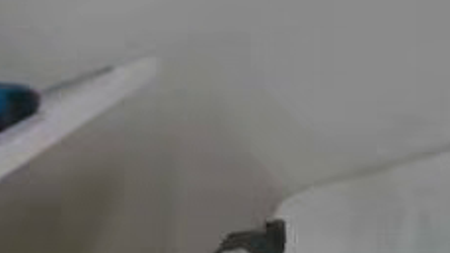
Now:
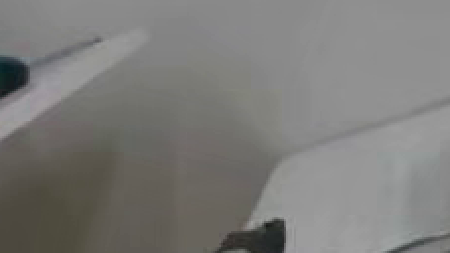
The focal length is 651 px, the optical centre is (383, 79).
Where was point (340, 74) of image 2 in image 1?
[350, 112]
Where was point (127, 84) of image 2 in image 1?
[135, 112]
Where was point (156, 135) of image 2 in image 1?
[161, 165]
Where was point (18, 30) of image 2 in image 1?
[29, 54]
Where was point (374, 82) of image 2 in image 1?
[383, 122]
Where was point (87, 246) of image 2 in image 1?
out of view
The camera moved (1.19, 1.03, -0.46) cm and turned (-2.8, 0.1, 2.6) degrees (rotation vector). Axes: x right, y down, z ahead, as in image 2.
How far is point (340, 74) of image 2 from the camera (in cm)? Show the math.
Same point in image 1: (350, 112)
Lens distortion: small
Corrected for the turn = (350, 112) rotated by (2.8, -0.1, -2.6) degrees = (350, 82)
Parallax in x = 350 - 340 = 10 px
Pixels from centre = 350 - 383 = -33 px
Depth = (focal length × move right - pixels from centre × move ahead) / parallax = (651 × 1.19 - (-33) × (-0.46)) / 10 = (774.69 - 15.18) / 10 = 759.51 / 10 = 76.0 cm
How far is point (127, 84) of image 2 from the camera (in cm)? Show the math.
Same point in image 1: (135, 112)
Lens distortion: small
Corrected for the turn = (135, 112) rotated by (2.8, -0.1, -2.6) degrees = (135, 91)
Parallax in x = 135 - 127 = 8 px, too small to triangulate
Estimated depth ≈ 77.5 cm
